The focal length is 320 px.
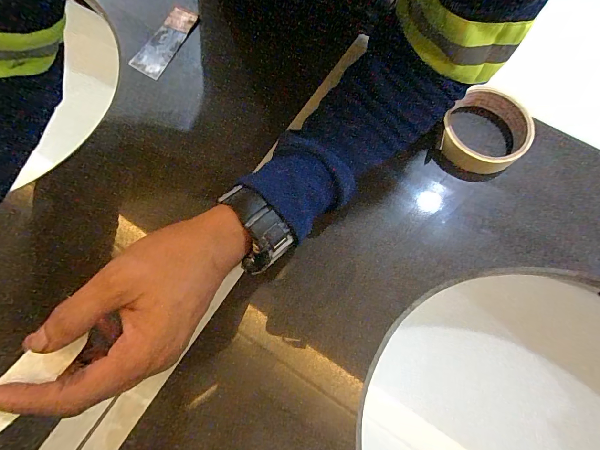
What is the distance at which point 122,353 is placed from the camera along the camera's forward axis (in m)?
0.186

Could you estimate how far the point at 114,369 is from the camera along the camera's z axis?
0.183m

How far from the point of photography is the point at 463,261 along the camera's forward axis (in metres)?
0.295

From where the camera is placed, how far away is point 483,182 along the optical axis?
0.320 metres

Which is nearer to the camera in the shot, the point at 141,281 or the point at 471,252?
the point at 141,281

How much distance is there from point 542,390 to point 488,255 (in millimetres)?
215

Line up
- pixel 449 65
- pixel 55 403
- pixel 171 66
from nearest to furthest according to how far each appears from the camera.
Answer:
1. pixel 55 403
2. pixel 449 65
3. pixel 171 66

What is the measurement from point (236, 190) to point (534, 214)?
0.285 metres

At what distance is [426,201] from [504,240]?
0.080m

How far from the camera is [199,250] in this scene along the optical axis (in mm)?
211

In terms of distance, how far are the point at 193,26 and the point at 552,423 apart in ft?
2.031

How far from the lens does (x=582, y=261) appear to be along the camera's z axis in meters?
0.295

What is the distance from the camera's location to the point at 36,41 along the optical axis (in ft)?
0.810

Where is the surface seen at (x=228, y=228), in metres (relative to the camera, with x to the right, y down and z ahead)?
(-0.048, 0.002, 0.221)

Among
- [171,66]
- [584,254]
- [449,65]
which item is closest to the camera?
[449,65]

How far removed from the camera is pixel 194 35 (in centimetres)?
37.8

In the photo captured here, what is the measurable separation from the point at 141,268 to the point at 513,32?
0.310m

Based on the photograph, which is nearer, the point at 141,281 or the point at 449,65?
the point at 141,281

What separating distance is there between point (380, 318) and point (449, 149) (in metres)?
0.178

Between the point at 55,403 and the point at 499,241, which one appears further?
the point at 499,241

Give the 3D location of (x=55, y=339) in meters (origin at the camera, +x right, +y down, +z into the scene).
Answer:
(-0.141, 0.066, 0.191)

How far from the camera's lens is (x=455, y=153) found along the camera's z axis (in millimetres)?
314

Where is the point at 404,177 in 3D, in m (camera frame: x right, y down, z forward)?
(0.106, -0.048, 0.322)
